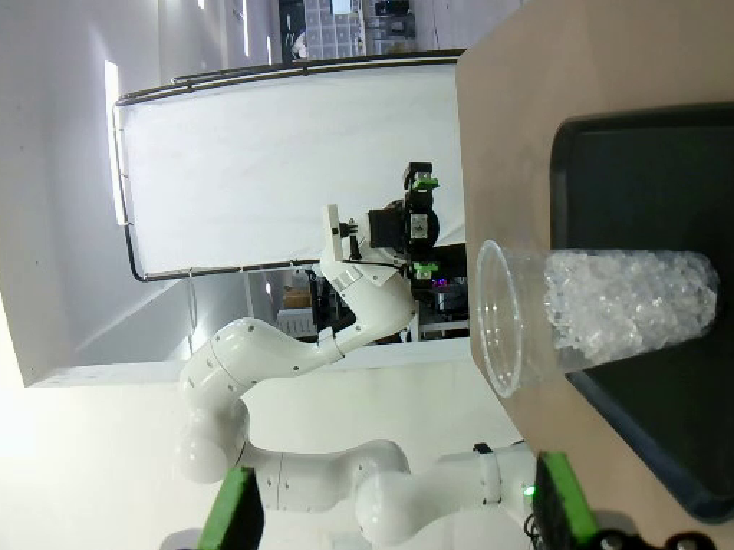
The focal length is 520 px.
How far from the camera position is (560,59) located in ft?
1.82

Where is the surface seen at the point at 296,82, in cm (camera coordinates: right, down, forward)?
(-27.1, -76.2, 196.4)

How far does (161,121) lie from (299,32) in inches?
138.30

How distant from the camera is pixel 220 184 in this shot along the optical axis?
2013 millimetres

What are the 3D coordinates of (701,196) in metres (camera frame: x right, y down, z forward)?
(0.235, -0.059, 0.314)

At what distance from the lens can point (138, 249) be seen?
79.96 inches

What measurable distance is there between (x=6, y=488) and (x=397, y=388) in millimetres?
1409

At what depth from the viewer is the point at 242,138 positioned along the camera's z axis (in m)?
1.99

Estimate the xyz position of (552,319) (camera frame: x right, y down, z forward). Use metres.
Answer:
(0.103, 0.024, 0.278)

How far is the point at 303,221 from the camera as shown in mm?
2064

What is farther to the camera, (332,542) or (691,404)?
(332,542)

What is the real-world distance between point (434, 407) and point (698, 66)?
1212 millimetres

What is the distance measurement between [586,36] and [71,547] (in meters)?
1.97

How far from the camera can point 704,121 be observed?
11.23 inches

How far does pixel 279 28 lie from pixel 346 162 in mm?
3686

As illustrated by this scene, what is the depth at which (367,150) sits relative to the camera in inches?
80.03

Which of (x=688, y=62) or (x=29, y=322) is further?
(x=29, y=322)

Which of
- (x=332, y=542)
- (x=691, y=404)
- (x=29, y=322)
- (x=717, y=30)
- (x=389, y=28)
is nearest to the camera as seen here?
(x=717, y=30)

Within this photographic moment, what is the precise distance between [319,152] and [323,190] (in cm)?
14.9

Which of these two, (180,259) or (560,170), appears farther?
(180,259)

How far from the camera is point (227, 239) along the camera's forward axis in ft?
6.75

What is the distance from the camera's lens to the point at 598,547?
91 millimetres

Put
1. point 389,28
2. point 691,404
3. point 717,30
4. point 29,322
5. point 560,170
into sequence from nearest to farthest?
point 717,30 < point 691,404 < point 560,170 < point 29,322 < point 389,28
